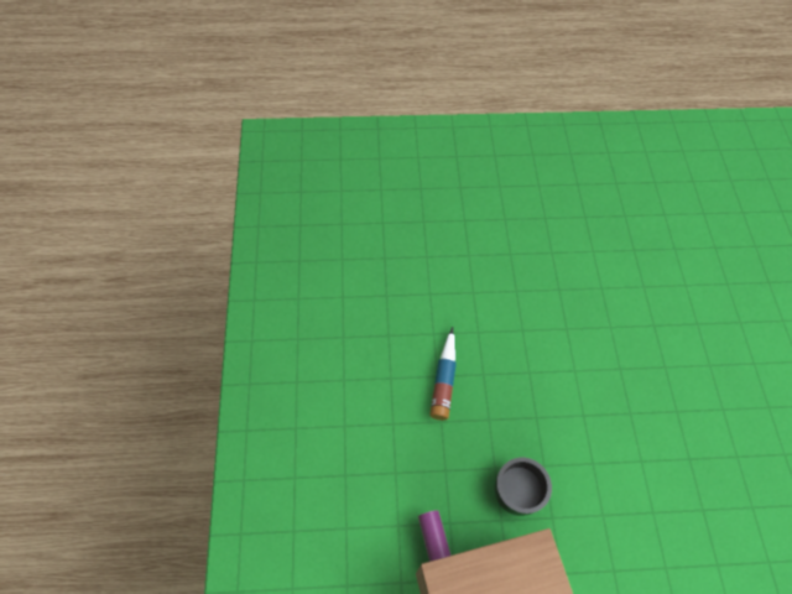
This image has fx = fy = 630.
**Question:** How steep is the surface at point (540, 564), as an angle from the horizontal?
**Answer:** Around 0 degrees

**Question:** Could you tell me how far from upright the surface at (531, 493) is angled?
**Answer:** Around 90 degrees

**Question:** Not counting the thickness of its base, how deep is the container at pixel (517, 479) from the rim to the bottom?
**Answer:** Around 1.8cm

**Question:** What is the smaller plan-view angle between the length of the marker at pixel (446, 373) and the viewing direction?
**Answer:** Around 7 degrees

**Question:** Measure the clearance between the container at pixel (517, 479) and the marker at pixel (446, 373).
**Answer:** Around 6.0cm

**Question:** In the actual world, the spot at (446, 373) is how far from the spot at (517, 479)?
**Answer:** Around 10.6cm

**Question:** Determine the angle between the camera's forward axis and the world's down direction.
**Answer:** Around 28 degrees

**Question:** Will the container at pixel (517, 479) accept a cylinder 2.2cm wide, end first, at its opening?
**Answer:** Yes

